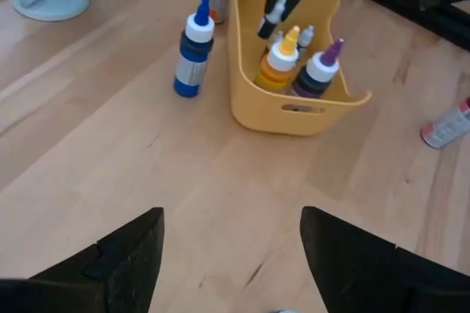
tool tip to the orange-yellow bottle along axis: 21.1 centimetres
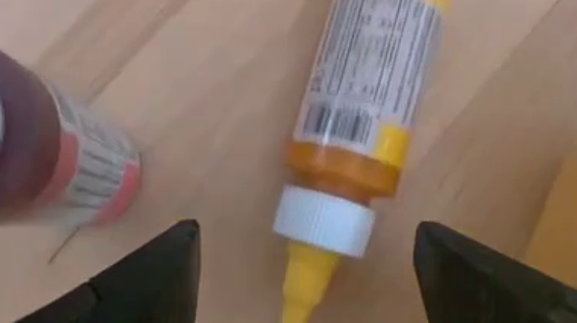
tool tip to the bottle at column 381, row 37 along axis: 4.2 centimetres
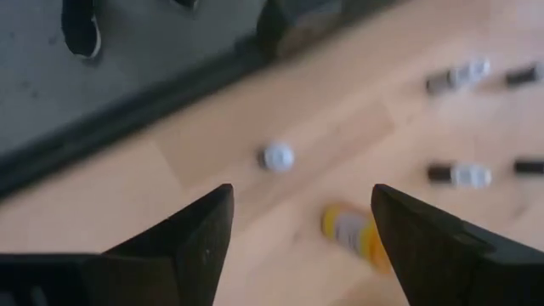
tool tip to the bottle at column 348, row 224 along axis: 6.9 centimetres
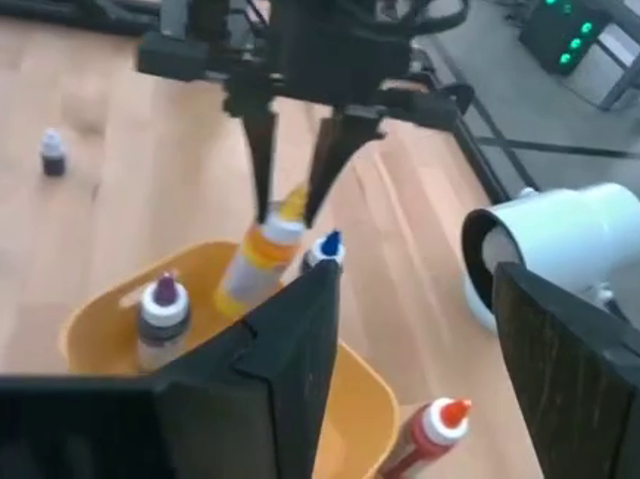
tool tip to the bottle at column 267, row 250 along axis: 18.0 centimetres
